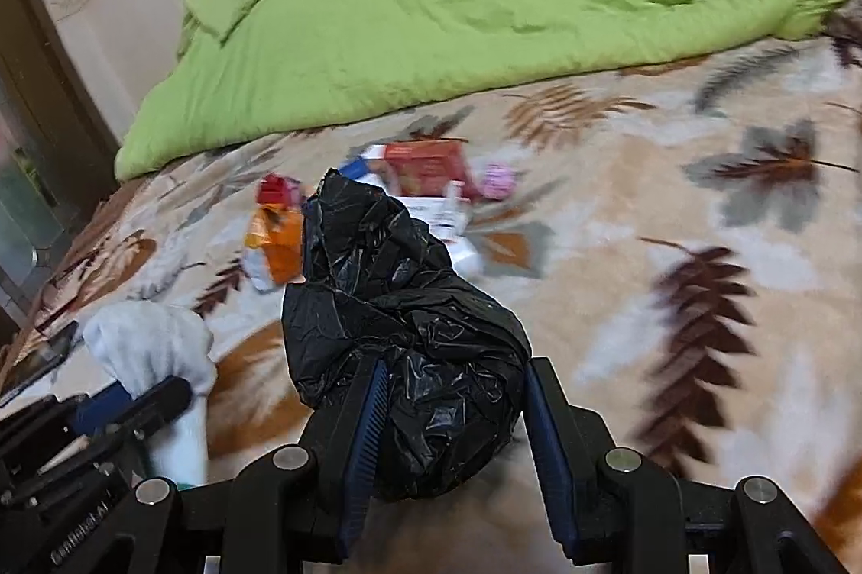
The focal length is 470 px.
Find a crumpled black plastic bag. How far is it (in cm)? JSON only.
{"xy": [399, 317], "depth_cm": 12.8}
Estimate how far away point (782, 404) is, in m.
0.173
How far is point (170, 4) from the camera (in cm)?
91.2
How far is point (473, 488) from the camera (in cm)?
19.9
